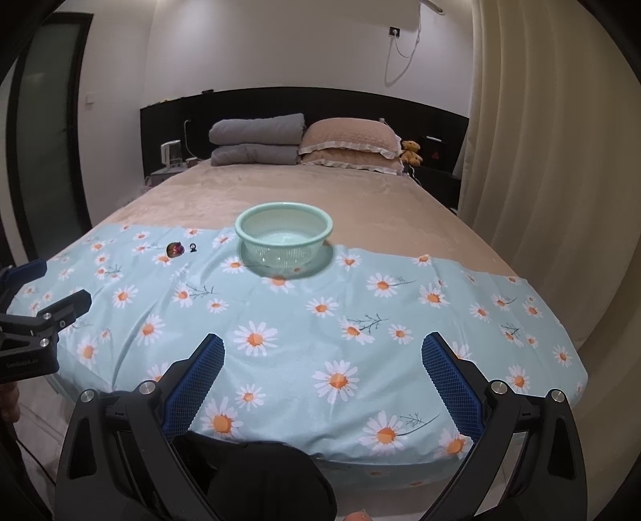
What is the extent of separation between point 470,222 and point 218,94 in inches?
87.60

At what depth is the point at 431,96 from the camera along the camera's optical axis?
1.544 m

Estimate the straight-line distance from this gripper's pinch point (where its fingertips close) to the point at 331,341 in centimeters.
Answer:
23.3

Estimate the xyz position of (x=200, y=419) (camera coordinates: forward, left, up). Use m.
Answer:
(0.238, 0.149, -0.191)

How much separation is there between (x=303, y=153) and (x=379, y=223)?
1.029m

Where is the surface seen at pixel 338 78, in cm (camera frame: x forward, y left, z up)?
(153.6, -14.9, 149.3)

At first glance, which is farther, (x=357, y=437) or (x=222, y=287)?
(x=222, y=287)

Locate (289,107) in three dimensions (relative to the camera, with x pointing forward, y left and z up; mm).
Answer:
(1636, 233, 1250)

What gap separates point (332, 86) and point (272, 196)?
1384 mm

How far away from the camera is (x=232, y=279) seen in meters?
0.453

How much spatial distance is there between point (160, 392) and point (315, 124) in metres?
1.804

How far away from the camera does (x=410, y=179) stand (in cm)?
142.8

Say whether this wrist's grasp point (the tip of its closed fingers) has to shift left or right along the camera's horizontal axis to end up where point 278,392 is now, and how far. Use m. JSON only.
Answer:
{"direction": "left", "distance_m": 0.052}

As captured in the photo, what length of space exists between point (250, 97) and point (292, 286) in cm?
186.9

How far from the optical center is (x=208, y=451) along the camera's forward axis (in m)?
0.214

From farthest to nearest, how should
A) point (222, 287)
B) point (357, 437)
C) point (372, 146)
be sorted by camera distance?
1. point (372, 146)
2. point (222, 287)
3. point (357, 437)

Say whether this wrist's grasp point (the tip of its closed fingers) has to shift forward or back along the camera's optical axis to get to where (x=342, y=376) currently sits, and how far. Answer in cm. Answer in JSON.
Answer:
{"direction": "forward", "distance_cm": 17.0}

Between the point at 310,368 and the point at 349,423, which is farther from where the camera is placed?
the point at 310,368

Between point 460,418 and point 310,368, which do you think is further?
point 310,368

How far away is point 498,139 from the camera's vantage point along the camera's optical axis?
1067 millimetres

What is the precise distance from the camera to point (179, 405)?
0.065m

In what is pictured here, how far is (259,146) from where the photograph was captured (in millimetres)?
1432

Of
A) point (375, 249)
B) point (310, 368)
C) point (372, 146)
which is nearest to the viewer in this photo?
point (310, 368)

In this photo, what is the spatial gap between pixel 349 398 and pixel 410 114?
2.060 meters

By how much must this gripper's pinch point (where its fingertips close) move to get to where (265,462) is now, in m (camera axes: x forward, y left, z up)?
(0.065, 0.058, -0.170)

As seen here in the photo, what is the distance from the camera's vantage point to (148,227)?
2.053 ft

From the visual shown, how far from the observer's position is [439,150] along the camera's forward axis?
67.55 inches
